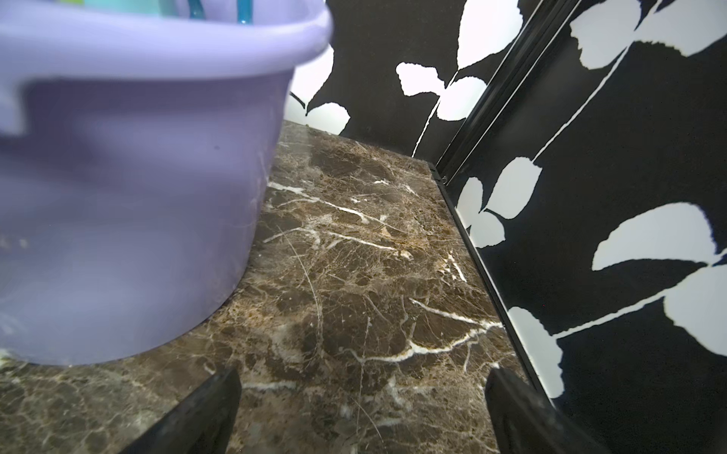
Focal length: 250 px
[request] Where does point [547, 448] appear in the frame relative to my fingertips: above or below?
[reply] below
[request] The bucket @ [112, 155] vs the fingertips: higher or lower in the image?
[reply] higher
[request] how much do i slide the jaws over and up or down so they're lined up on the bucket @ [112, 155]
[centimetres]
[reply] 6.6cm to the left; 7.5cm up
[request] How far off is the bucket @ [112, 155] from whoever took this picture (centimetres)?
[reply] 6.7cm
